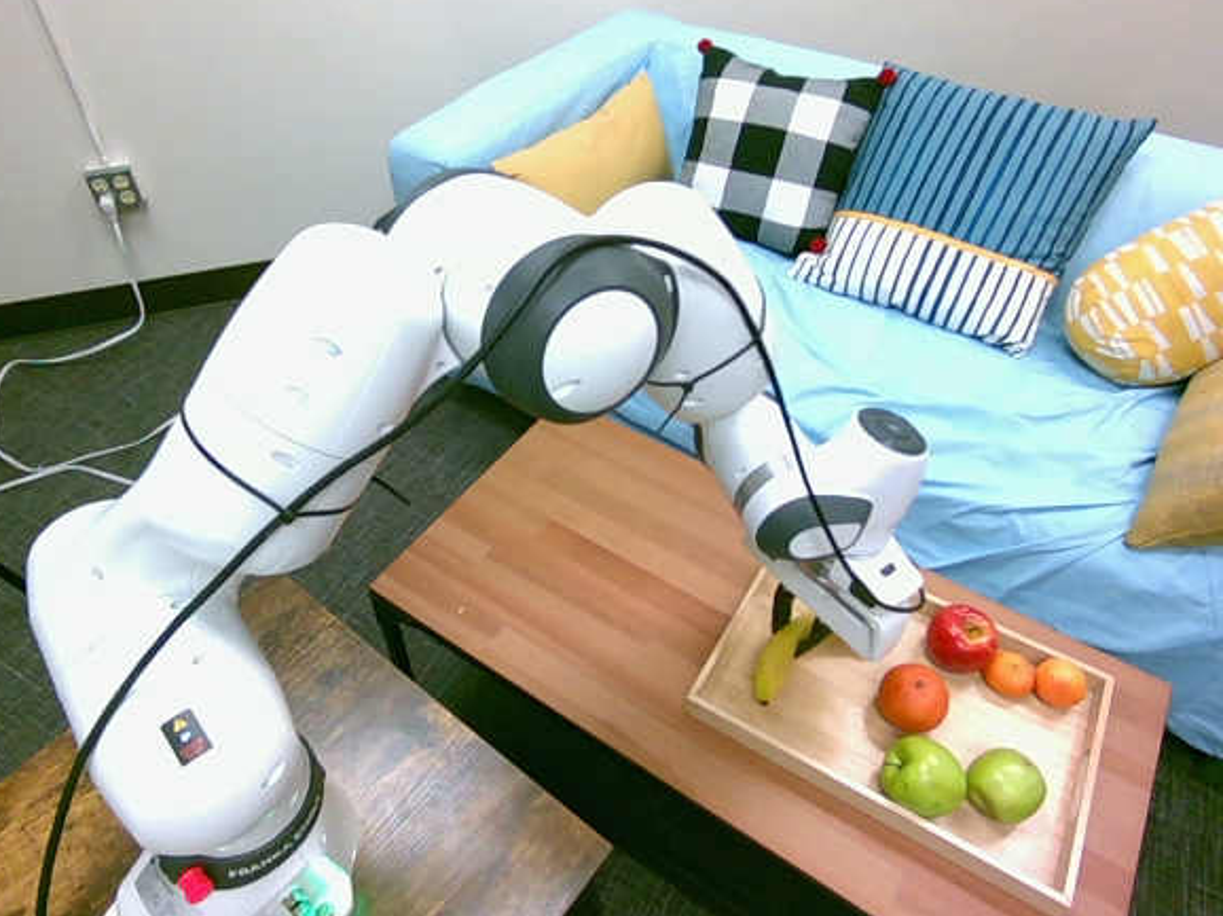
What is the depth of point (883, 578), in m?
0.849
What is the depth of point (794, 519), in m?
0.761
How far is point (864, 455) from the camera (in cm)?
77.1
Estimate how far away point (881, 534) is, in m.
0.837
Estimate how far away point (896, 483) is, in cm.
78.3
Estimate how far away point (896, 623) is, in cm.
86.2
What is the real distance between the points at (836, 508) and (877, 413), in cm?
10.7
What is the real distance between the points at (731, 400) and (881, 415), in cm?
27.3
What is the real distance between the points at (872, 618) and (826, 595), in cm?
6.0
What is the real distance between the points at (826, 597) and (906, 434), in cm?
22.3
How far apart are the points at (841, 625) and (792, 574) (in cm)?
7.5
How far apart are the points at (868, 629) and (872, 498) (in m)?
0.176
